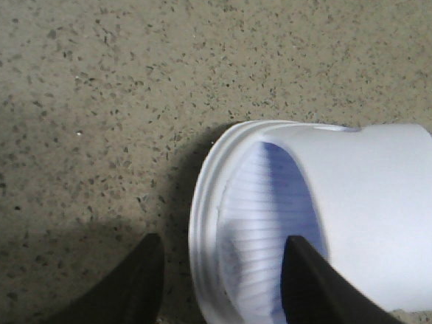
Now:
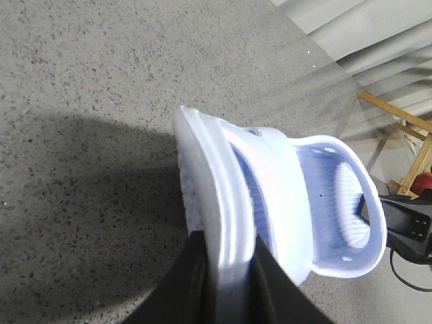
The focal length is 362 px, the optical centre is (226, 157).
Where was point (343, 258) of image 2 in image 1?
out of view
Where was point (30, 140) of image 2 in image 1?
[228, 84]
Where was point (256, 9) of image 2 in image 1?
out of view
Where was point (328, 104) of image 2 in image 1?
out of view
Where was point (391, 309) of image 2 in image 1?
out of view
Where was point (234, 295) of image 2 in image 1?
moved
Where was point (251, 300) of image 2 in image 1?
on the gripper
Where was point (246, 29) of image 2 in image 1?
out of view
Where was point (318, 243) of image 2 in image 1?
out of view
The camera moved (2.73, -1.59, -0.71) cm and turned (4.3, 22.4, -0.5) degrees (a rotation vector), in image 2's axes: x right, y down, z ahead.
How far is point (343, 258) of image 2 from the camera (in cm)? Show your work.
In image 1: out of view, so can't triangulate
Depth ≈ 26.4 cm
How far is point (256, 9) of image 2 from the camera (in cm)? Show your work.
In image 1: out of view, so can't triangulate
Depth ≈ 51.2 cm
